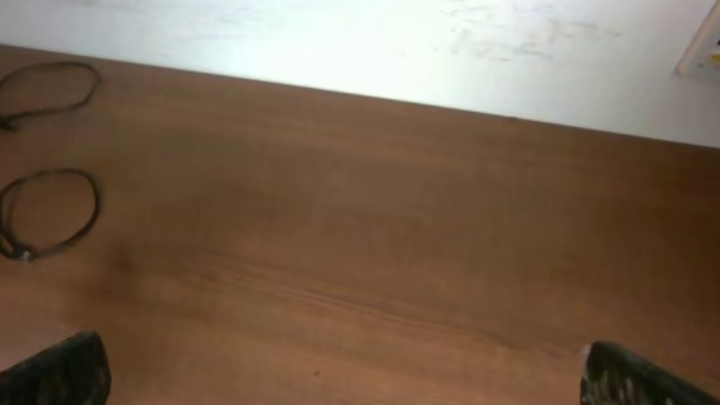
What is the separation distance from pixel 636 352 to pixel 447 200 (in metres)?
0.310

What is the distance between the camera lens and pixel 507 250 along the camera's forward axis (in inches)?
27.39

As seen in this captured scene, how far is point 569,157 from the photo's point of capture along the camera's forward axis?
2.647 ft

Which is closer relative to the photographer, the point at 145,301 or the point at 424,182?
the point at 145,301

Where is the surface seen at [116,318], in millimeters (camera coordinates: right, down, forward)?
(-311, 148, 624)

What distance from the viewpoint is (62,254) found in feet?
2.227

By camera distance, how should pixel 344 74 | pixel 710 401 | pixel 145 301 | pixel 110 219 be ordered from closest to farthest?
pixel 710 401
pixel 145 301
pixel 110 219
pixel 344 74

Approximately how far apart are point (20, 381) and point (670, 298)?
75.0 centimetres

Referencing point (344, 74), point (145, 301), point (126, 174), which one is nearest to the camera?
point (145, 301)

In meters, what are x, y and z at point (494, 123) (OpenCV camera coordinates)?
(0.234, -0.139, 0.855)

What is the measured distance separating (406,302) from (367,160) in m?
0.254

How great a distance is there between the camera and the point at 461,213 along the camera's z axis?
0.734 metres

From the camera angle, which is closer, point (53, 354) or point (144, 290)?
point (53, 354)

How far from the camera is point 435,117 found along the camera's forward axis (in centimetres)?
86.1

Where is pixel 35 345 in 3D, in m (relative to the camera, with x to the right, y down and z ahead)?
(-0.402, 0.177, 0.601)

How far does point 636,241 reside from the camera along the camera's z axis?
2.327 feet

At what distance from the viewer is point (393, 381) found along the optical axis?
58.3cm

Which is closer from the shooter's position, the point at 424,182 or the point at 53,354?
the point at 53,354

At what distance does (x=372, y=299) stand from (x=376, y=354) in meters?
0.072

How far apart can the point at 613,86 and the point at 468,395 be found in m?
0.529

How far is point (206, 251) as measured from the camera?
0.686 m

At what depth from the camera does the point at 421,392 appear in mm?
576

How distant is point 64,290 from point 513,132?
0.727 meters
